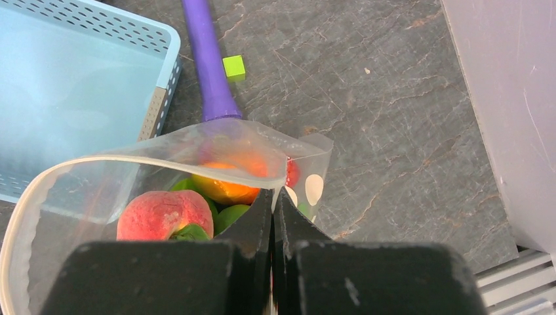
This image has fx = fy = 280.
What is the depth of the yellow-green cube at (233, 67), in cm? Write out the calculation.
Real size ≈ 3.0 cm
Edge pixels: (231, 56), (237, 80)
Size in pixels = √((237 − 231)² + (80 − 56)²) = 25 px
Distance = focal length × real size ÷ size in pixels = 280 × 3.0 ÷ 25 = 33.6 cm
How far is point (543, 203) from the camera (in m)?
0.407
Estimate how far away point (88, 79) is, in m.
0.353
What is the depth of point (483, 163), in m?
0.420
